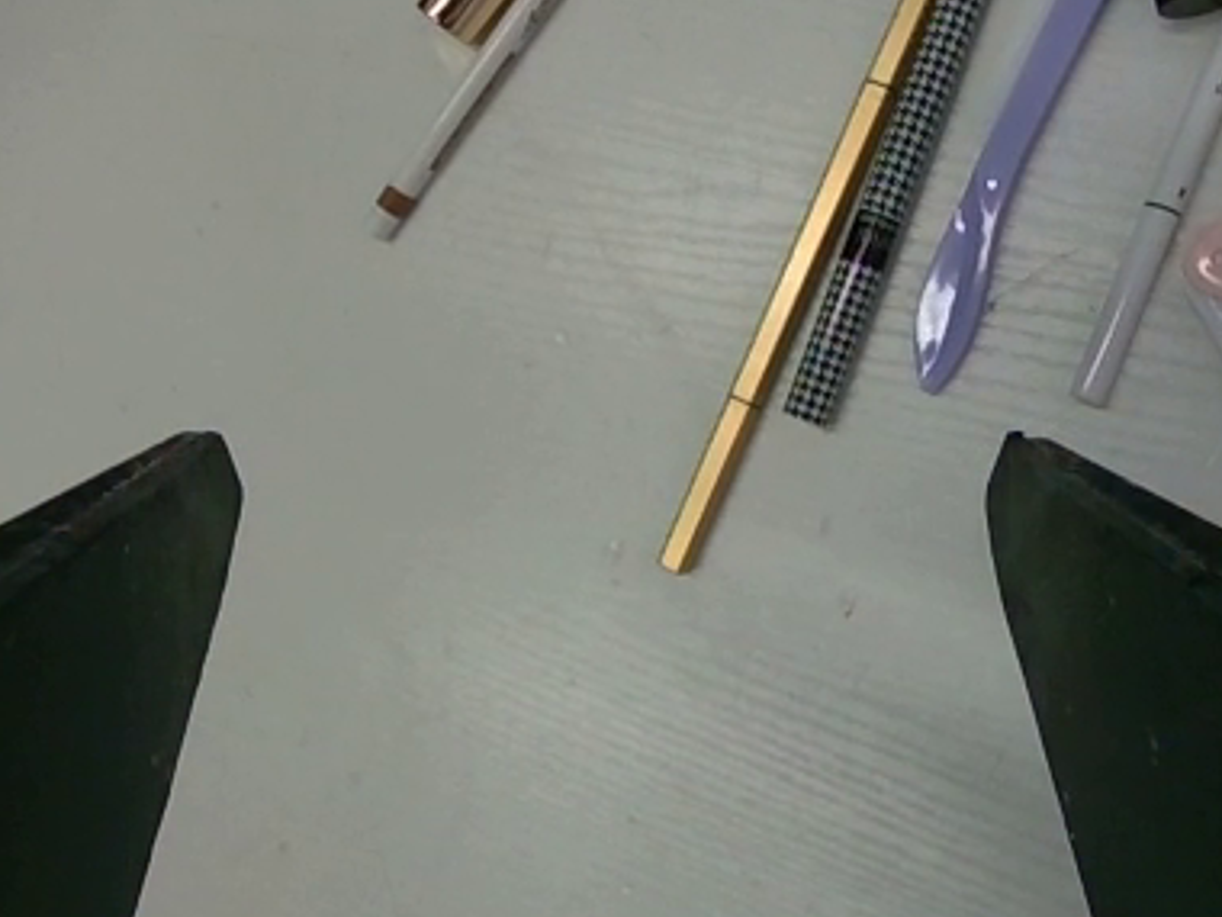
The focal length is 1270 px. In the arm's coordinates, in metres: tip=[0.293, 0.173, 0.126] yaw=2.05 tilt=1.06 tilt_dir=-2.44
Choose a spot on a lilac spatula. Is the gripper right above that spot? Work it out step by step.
Lilac spatula: at (1001, 146)
Where the gripper would land: (840, 471)
Gap right in the image ≈ 0.037 m
Gap up in the image ≈ 0.064 m
Image right, in the arm's axes = (cos(yaw), sin(yaw)) = (cos(2.05), sin(2.05)) = (-0.461, 0.887)
Image up, in the arm's axes = (-sin(yaw), cos(yaw)) = (-0.887, -0.461)
Move = gap right · image right + gap up · image up = 0.037 · (-0.461, 0.887) + 0.064 · (-0.887, -0.461) = (-0.074, 0.003) m
Goal = tip + move = (0.293, 0.173) + (-0.074, 0.003) = (0.219, 0.176) m
Length of the move = √((-0.074)² + 0.003²) = 0.074 m
Lined up (within 0.02 m)? 0.074 ≥ 0.02, so no
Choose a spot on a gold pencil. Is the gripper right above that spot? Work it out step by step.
Gold pencil: at (824, 246)
Where the gripper would land: (840, 471)
Gap right in the image ≈ 0.000 m
Gap up in the image ≈ 0.047 m
Image right, in the arm's axes = (cos(yaw), sin(yaw)) = (cos(2.05), sin(2.05)) = (-0.461, 0.887)
Image up, in the arm's axes = (-sin(yaw), cos(yaw)) = (-0.887, -0.461)
Move = gap right · image right + gap up · image up = 0.000 · (-0.461, 0.887) + 0.047 · (-0.887, -0.461) = (-0.042, -0.022) m
Goal = tip + move = (0.293, 0.173) + (-0.042, -0.022) = (0.251, 0.151) m
Length of the move = √((-0.042)² + (-0.022)²) = 0.047 m
Lined up (within 0.02 m)? 0.047 ≥ 0.02, so no
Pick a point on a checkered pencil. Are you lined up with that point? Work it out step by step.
Checkered pencil: at (911, 130)
Where the gripper would land: (840, 471)
Gap right in the image ≈ 0.019 m
Gap up in the image ≈ 0.069 m
Image right, in the arm's axes = (cos(yaw), sin(yaw)) = (cos(2.05), sin(2.05)) = (-0.461, 0.887)
Image up, in the arm's axes = (-sin(yaw), cos(yaw)) = (-0.887, -0.461)
Move = gap right · image right + gap up · image up = 0.019 · (-0.461, 0.887) + 0.069 · (-0.887, -0.461) = (-0.070, -0.015) m
Goal = tip + move = (0.293, 0.173) + (-0.070, -0.015) = (0.223, 0.158) m
Length of the move = √((-0.070)² + (-0.015)²) = 0.072 m
Lined up (within 0.02 m)? 0.072 ≥ 0.02, so no
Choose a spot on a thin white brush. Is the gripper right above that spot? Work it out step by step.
Thin white brush: at (535, 17)
Where the gripper would land: (840, 471)
Gap right in the image ≈ -0.068 m
Gap up in the image ≈ 0.108 m
Image right, in the arm's axes = (cos(yaw), sin(yaw)) = (cos(2.05), sin(2.05)) = (-0.461, 0.887)
Image up, in the arm's axes = (-sin(yaw), cos(yaw)) = (-0.887, -0.461)
Move = gap right · image right + gap up · image up = -0.068 · (-0.461, 0.887) + 0.108 · (-0.887, -0.461) = (-0.064, -0.110) m
Goal = tip + move = (0.293, 0.173) + (-0.064, -0.110) = (0.229, 0.063) m
Length of the move = √((-0.064)² + (-0.110)²) = 0.127 m
Lined up (within 0.02 m)? 0.127 ≥ 0.02, so no
